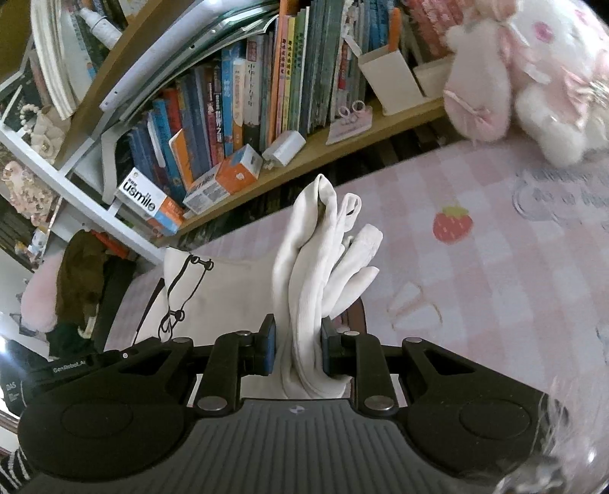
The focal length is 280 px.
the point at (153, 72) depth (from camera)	0.261 meters
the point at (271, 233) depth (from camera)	0.375 meters
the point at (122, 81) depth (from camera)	0.238 meters
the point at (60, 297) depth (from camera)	0.537 meters
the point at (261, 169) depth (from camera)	0.416 meters
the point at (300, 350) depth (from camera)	0.119 meters
